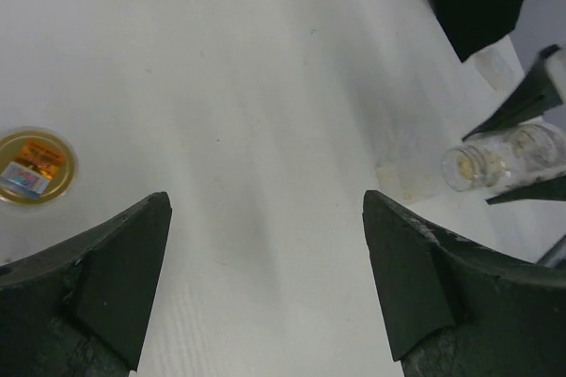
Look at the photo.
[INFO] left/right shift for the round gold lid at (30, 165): Left 4.3 inches.
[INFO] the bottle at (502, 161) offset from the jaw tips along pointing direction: 3.3 inches.
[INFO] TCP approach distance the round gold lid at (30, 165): 0.9 inches.
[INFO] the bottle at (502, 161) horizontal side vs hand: Right.
